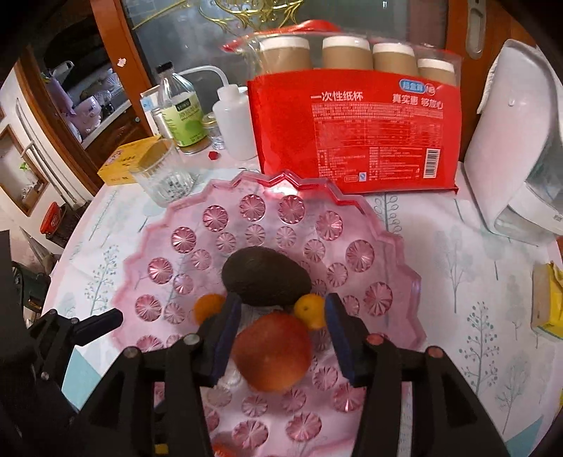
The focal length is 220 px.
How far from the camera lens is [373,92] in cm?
16.7

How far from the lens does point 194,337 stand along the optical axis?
78mm

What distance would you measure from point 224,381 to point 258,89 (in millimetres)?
289

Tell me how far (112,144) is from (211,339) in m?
1.44

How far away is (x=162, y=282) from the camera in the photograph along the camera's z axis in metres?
0.20

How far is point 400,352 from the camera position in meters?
0.07

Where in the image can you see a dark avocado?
(266, 277)

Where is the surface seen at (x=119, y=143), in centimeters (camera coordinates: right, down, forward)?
(-101.9, -61.4, 95.1)

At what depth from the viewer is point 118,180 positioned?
1.209 ft

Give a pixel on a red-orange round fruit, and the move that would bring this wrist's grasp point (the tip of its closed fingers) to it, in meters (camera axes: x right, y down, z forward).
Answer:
(272, 353), offset (-0.008, 0.040, 0.004)

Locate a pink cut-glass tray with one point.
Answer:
(372, 225)

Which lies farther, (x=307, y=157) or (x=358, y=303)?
(x=307, y=157)

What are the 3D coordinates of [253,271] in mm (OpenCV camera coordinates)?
(-24, 25, 180)

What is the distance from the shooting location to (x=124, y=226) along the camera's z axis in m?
0.31

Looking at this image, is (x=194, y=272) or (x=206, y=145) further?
(x=206, y=145)

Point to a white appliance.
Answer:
(510, 148)

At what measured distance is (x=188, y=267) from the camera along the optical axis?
0.722 ft

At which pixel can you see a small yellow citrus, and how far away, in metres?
(311, 310), 0.169 metres

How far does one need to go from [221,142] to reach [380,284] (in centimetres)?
35.3

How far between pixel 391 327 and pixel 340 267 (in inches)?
3.07

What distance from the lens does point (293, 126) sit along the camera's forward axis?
0.20 meters
